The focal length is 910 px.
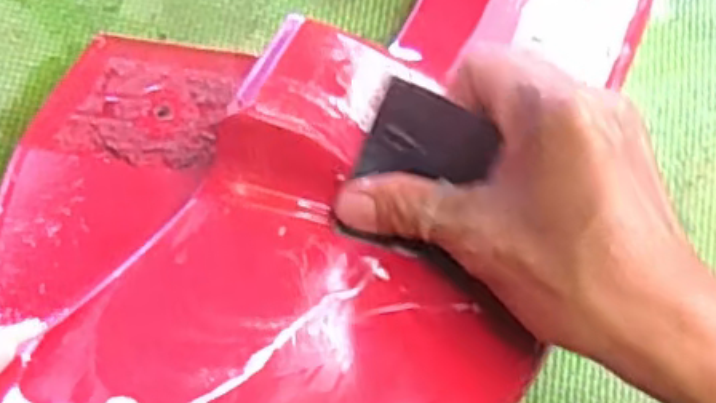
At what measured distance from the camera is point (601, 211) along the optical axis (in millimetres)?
318

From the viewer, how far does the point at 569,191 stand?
32.0cm

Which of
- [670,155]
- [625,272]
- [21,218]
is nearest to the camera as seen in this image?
[625,272]

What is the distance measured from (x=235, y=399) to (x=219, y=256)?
6.2 centimetres

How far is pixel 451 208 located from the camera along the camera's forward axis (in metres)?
0.351

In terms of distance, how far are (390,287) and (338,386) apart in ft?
0.173

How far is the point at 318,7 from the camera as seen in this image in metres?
0.480

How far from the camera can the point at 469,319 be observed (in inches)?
14.37

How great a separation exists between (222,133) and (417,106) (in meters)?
0.077

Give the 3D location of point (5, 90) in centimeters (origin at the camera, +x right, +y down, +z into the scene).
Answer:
(-17.2, -5.4, 43.5)

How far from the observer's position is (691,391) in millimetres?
311

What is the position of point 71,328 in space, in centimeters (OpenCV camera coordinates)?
(-10.0, 4.4, 30.7)

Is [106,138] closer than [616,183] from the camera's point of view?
No

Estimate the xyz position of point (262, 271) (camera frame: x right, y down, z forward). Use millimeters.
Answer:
(-37, 27, 345)

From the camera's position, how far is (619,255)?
0.317m

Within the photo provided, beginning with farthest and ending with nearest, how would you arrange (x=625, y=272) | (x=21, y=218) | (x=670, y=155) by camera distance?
1. (x=670, y=155)
2. (x=21, y=218)
3. (x=625, y=272)

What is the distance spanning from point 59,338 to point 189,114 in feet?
0.481

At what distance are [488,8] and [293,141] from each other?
0.495 feet

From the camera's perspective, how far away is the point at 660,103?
0.488m

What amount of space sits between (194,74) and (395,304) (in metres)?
0.155

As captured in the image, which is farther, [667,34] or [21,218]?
[667,34]

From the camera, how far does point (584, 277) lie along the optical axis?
315 mm

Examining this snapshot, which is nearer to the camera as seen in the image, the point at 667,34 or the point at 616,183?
the point at 616,183
